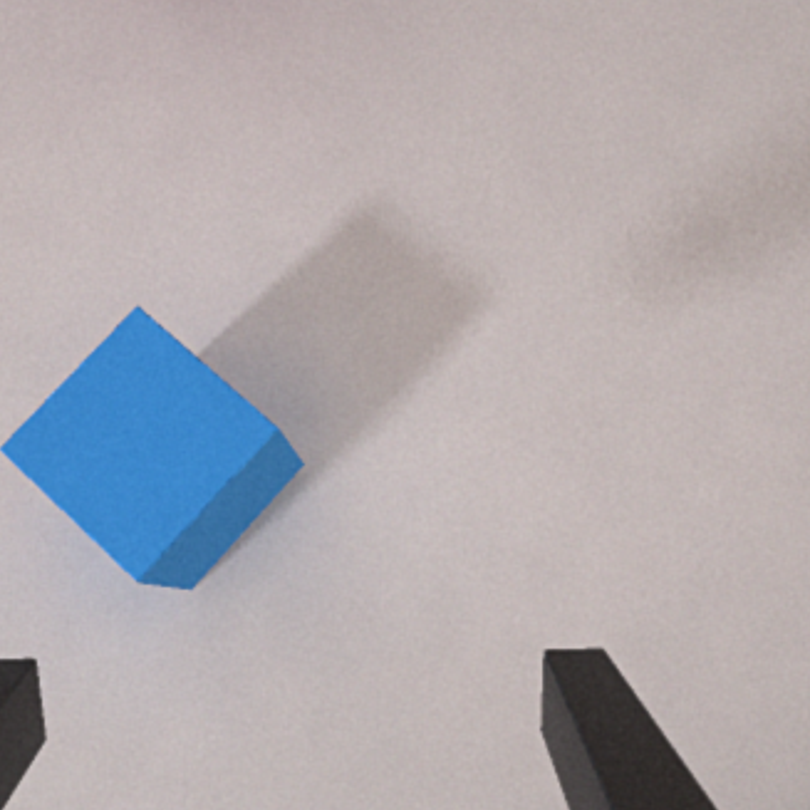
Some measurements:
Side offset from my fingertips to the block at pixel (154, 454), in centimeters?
Left 3.2 centimeters.
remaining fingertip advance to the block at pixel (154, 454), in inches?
2.5 inches.
